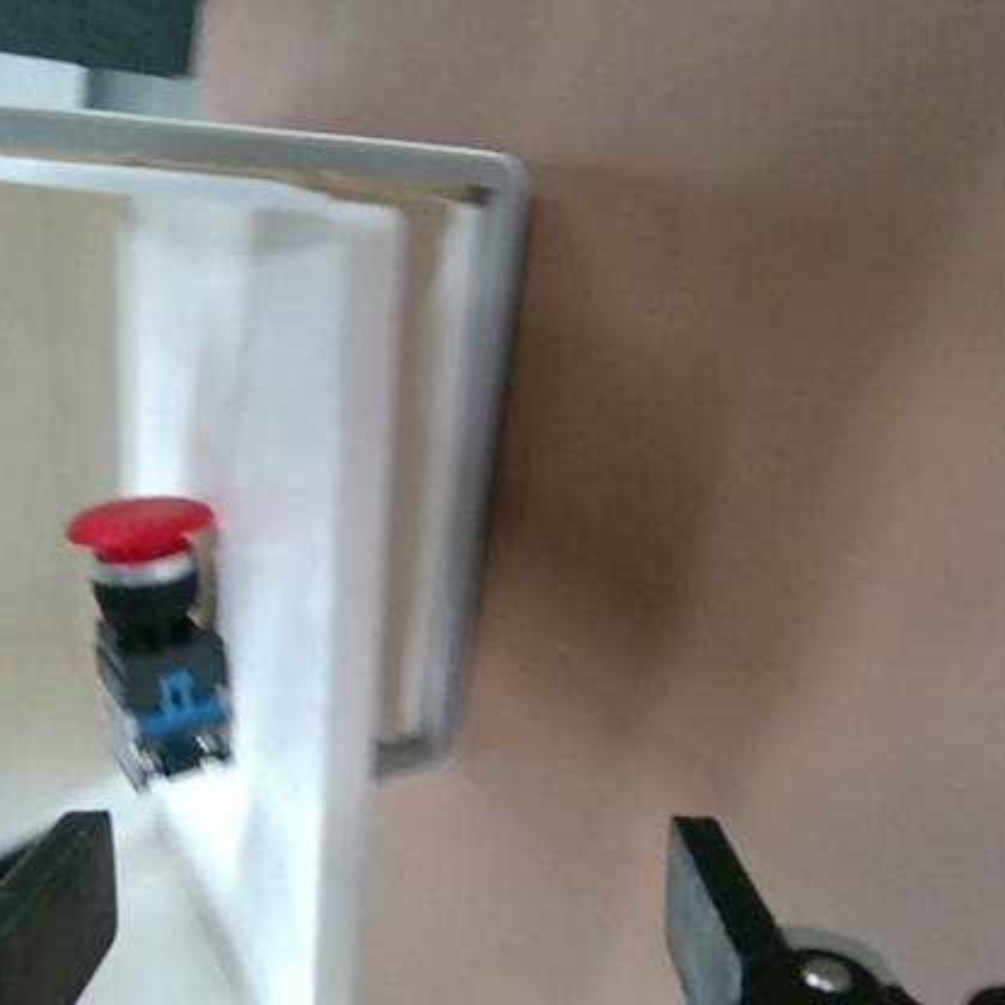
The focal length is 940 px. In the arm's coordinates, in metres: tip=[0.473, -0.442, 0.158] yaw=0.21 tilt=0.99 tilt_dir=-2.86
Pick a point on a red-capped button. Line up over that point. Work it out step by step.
Red-capped button: at (143, 527)
Spot straight below the gripper: (908, 685)
Error right in the picture: about -0.142 m
Error up in the picture: about 0.043 m
Picture right, in the arm's axes = (cos(yaw), sin(yaw)) = (cos(0.21), sin(0.21)) = (0.978, 0.208)
Picture up, in the arm's axes = (-sin(yaw), cos(yaw)) = (-0.208, 0.978)
Move = error right * picture right + error up * picture up = -0.142 * (0.978, 0.208) + 0.043 * (-0.208, 0.978) = (-0.148, 0.013) m
Target = tip + move = (0.473, -0.442) + (-0.148, 0.013) = (0.325, -0.429) m
Length of the move = sqrt((-0.148)^2 + 0.013^2) = 0.149 m
Lined up before moving (within 0.02 m)? 0.149 >= 0.02, so no
